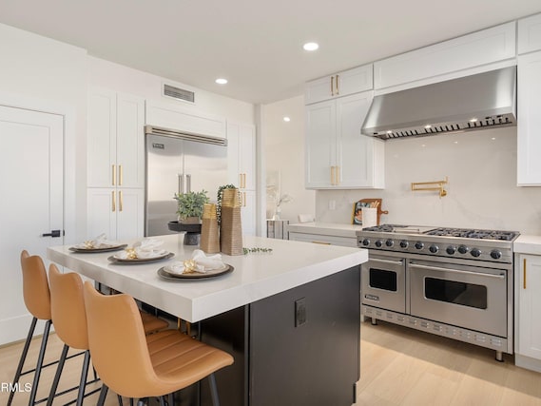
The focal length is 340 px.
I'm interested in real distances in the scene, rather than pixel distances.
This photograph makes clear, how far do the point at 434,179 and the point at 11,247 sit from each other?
4.06 metres

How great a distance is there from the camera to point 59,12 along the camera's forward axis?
8.79 feet

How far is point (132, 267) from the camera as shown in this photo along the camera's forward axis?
156 cm

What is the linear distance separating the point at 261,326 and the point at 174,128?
11.2 ft

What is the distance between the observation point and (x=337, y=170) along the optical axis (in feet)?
12.9

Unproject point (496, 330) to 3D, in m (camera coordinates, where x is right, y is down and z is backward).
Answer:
(1.72, 0.97, -2.58)

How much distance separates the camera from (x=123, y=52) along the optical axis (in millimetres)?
3438

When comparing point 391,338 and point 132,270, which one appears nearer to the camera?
point 132,270

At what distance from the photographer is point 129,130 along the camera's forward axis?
12.5 ft

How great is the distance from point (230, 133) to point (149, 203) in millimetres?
1668

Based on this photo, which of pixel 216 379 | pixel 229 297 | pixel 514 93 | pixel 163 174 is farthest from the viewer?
pixel 163 174

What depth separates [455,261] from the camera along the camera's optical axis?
2.76m

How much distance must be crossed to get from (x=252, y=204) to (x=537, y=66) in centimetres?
372

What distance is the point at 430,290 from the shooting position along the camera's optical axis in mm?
2917

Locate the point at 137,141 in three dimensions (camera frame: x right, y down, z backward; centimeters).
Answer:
(-153, -71, -388)

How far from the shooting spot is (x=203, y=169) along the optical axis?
14.9 feet

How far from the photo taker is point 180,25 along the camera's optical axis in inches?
114

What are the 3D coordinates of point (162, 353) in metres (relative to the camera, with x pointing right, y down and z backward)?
(-0.43, 0.60, -1.35)

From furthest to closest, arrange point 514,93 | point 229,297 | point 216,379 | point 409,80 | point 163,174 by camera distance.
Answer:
point 163,174
point 409,80
point 514,93
point 216,379
point 229,297

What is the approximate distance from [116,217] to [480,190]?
3.71 metres

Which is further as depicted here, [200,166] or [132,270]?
[200,166]

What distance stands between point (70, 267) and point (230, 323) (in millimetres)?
1004

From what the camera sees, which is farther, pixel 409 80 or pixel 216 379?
pixel 409 80
